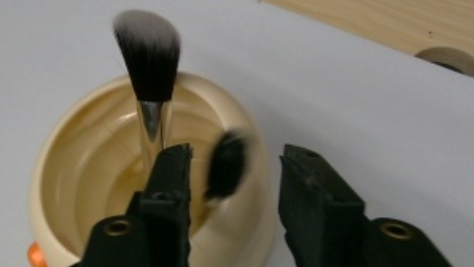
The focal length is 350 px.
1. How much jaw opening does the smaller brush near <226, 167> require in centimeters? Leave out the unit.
1.3
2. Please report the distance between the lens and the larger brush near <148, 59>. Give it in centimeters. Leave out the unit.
13.0
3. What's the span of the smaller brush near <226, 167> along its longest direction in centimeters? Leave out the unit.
2.6
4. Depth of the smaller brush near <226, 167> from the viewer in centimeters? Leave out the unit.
12.0
